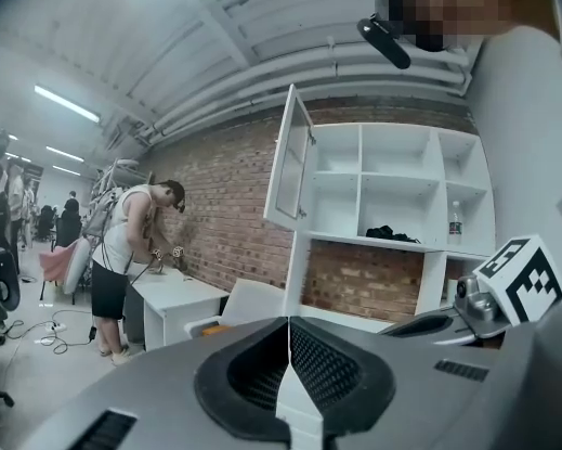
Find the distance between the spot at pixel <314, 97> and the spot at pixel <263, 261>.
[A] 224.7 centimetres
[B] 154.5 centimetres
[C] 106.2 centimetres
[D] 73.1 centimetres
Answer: [B] 154.5 centimetres
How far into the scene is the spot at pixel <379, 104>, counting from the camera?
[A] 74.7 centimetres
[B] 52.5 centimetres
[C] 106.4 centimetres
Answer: [C] 106.4 centimetres
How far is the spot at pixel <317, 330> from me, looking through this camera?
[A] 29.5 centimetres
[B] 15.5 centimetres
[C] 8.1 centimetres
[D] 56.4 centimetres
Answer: [C] 8.1 centimetres
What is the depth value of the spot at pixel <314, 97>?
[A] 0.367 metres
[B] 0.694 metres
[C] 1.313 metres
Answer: [C] 1.313 metres
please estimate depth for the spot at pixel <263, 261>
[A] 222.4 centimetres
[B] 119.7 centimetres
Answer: [B] 119.7 centimetres
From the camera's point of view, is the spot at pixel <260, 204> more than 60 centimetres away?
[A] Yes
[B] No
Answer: [A] Yes
